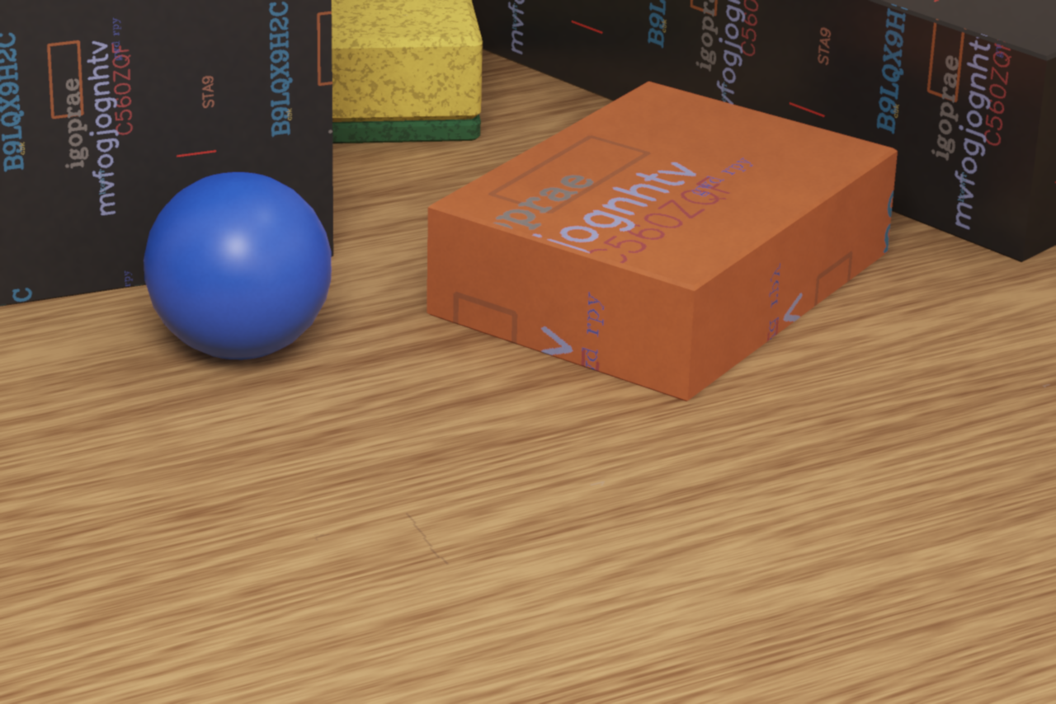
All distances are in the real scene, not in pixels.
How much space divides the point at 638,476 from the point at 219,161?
139 mm

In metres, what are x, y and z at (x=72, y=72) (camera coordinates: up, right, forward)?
(0.064, -0.105, 0.637)

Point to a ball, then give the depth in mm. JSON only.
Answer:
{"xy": [238, 265], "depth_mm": 611}

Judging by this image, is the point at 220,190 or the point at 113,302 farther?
the point at 113,302

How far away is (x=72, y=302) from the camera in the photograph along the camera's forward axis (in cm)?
66.1

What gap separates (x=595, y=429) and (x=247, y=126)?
0.389 ft

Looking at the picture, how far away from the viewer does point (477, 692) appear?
1.711 feet

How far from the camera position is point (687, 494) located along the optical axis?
0.589 metres

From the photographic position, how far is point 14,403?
2.021 ft

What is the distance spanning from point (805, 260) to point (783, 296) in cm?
1.1

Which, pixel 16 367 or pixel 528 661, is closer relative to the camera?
pixel 528 661

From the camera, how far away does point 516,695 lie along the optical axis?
20.51 inches

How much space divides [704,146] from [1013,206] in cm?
7.9

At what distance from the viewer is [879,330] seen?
659 mm

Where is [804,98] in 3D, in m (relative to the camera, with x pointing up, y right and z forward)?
(0.067, 0.073, 0.728)

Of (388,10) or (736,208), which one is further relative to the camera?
(388,10)

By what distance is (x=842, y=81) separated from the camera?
71.6 centimetres

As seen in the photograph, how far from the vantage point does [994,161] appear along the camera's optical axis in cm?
68.9
